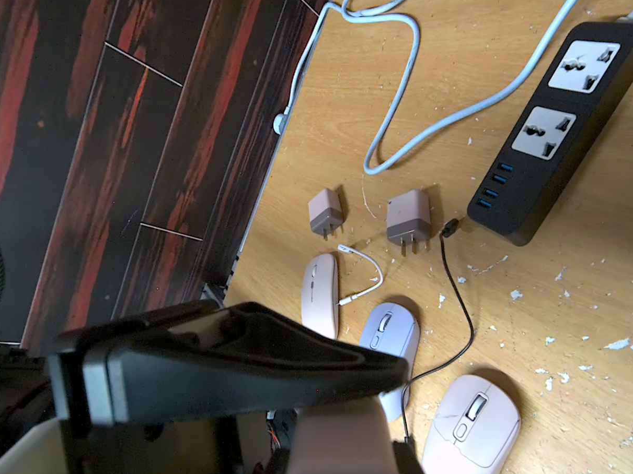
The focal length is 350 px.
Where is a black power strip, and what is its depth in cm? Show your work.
Position in the image: (594, 68)
Edge pixels: (527, 105), (591, 145)
Size in the image = √((591 − 527)² + (145 − 105)²) = 75 px
True size ≈ 5.5 cm
Distance from the camera = focal length × true size / size in the image = 350 × 5.5 / 75 = 25.7 cm
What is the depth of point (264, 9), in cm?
60.7
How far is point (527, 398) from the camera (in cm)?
27.3
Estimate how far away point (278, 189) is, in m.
0.593
